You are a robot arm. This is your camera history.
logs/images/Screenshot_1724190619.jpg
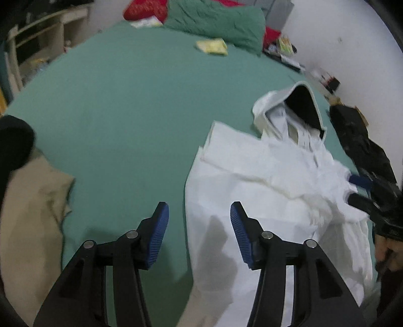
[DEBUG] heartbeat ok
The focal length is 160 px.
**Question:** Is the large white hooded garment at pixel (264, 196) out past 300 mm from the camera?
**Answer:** No

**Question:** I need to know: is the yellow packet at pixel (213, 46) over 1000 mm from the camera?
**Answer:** No

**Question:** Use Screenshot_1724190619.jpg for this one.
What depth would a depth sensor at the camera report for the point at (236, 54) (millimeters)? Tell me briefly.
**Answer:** 547 mm.

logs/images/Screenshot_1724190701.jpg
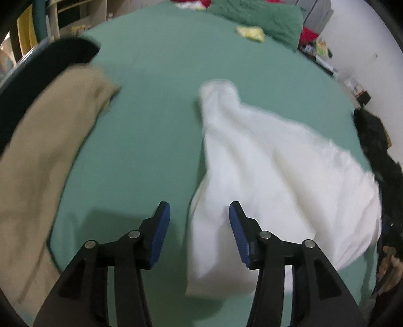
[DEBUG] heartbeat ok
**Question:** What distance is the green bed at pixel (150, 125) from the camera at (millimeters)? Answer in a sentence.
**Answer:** That's 170 mm.

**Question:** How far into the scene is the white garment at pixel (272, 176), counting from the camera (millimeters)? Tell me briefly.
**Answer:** Approximately 153 mm.

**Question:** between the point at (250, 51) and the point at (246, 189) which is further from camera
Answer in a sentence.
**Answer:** I'd go with the point at (250, 51).

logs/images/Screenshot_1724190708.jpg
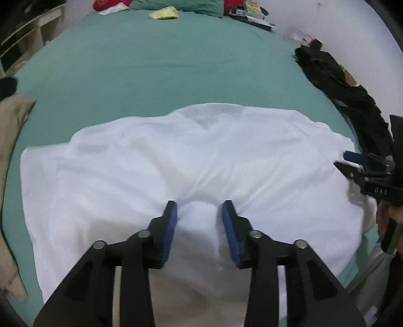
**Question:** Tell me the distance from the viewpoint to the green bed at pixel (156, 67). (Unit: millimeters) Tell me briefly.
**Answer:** Around 226 mm.

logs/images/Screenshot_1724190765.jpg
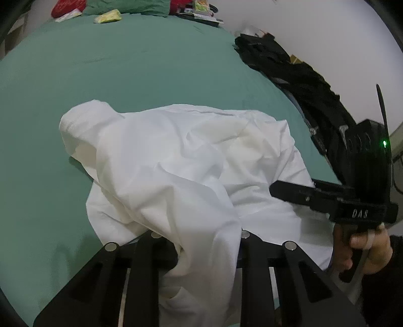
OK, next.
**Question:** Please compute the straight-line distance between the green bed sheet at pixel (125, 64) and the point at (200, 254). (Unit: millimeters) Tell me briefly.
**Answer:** Somewhere around 290 mm.

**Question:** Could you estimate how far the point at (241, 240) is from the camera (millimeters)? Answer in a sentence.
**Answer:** The depth is 76 mm.

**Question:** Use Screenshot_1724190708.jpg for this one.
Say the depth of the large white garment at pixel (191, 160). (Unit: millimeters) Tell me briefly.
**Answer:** Estimated at 148 mm.

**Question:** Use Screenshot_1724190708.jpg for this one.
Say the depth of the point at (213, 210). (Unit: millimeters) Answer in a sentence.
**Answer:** The point at (213, 210) sits about 129 mm away.

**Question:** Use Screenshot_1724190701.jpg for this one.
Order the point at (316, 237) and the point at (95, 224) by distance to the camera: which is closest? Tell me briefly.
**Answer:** Closer: the point at (95, 224)

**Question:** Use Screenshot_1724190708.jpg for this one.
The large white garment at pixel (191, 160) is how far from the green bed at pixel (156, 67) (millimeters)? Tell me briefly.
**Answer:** About 195 mm apart.

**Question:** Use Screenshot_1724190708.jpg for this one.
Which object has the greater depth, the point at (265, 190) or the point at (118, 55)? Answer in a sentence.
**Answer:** It would be the point at (118, 55).

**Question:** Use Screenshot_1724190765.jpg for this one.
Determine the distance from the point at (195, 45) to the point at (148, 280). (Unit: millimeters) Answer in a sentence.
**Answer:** I'd say 528 mm.

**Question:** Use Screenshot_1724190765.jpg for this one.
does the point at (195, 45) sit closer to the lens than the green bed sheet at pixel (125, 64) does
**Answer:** No

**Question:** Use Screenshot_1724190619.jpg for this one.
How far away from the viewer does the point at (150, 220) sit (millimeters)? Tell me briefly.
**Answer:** 88 mm, roughly.

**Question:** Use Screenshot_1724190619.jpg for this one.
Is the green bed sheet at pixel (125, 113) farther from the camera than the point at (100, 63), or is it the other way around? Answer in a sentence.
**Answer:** The point at (100, 63) sits farther back.

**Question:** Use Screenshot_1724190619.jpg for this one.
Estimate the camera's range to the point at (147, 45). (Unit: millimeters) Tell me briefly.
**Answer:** About 387 mm from the camera.

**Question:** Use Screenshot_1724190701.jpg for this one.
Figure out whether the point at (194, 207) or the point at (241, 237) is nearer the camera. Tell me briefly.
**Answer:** the point at (241, 237)

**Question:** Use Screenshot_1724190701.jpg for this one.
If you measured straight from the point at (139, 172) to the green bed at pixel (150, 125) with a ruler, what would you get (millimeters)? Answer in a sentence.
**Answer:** The distance is about 59 mm.

